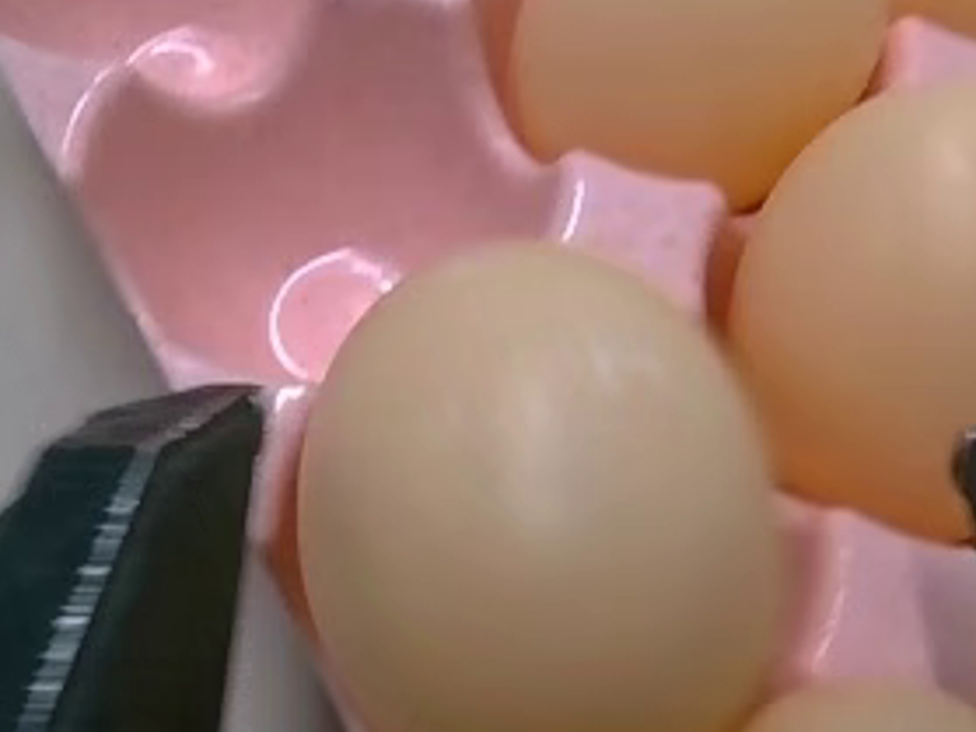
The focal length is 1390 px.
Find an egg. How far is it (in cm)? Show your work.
Pixel: (533, 523)
Endpoints: (310, 601), (765, 464)
Size in pixels = sqrt((765 - 310)^2 + (601 - 464)^2) = 475 px
True size ≈ 3.7 cm
Depth = focal length * true size / size in pixels = 1390 * 3.7 / 475 = 10.8 cm
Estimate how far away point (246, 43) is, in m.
0.183
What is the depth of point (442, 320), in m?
0.108
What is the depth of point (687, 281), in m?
0.136
